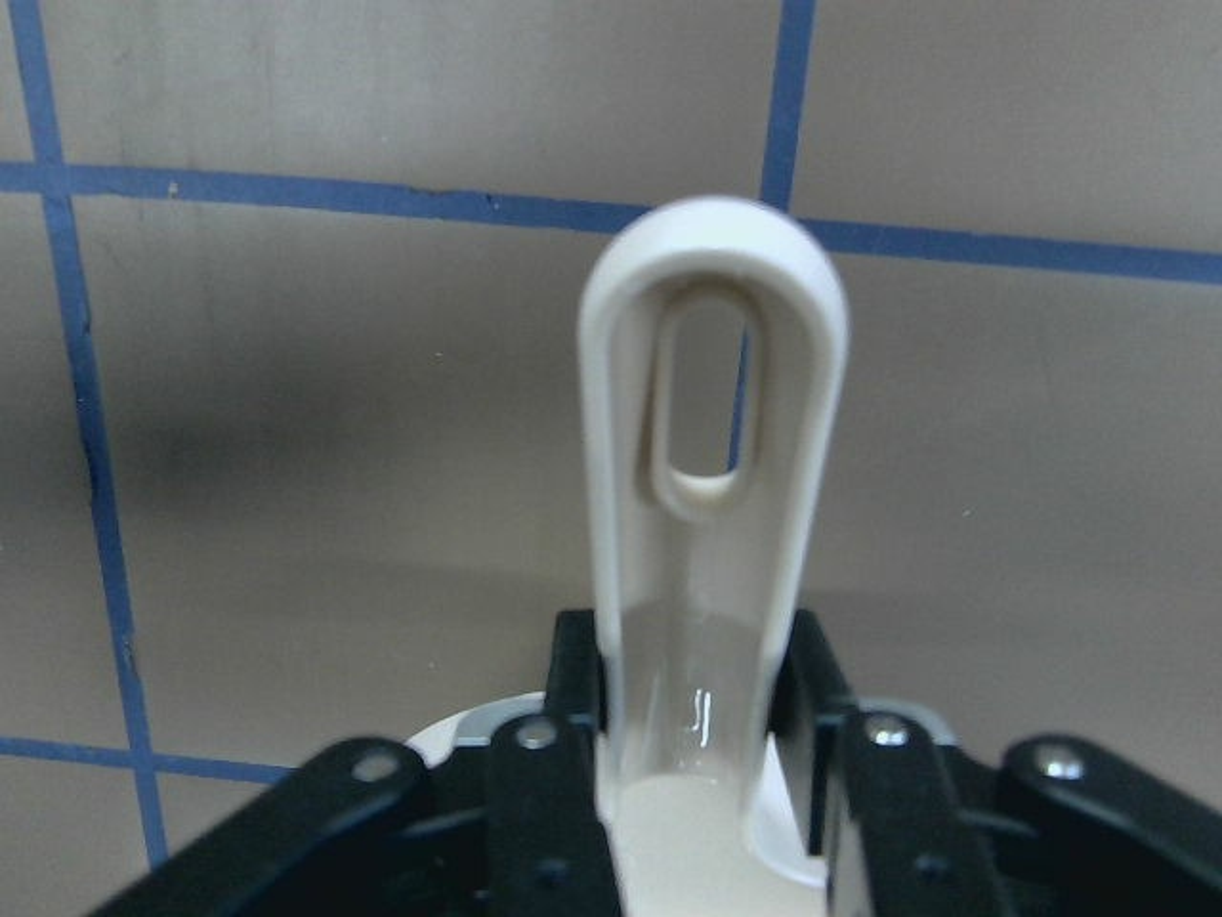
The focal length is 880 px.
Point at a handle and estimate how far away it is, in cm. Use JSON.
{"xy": [697, 554], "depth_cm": 14.7}
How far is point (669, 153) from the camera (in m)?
0.273
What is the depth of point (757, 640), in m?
0.144
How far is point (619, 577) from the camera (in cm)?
14.2
